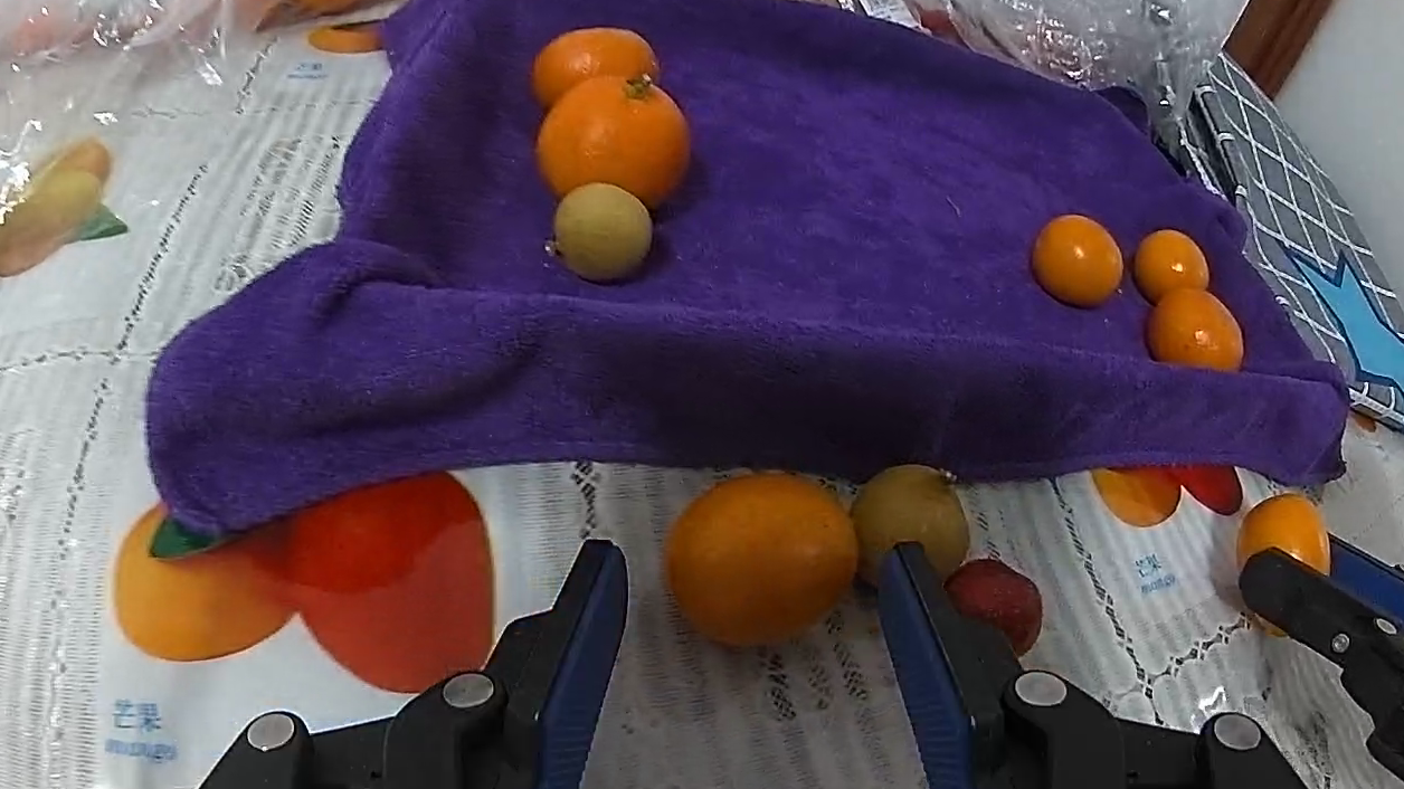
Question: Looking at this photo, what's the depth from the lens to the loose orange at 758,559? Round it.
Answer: Looks like 0.11 metres.

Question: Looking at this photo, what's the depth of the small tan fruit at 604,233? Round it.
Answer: Looks like 0.16 metres.

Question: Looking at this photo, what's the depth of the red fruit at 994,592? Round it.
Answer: Looks like 0.13 metres.

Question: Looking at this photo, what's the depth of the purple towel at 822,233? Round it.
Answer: Looks like 0.21 metres.

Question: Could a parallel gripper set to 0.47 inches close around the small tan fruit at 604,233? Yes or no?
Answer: No

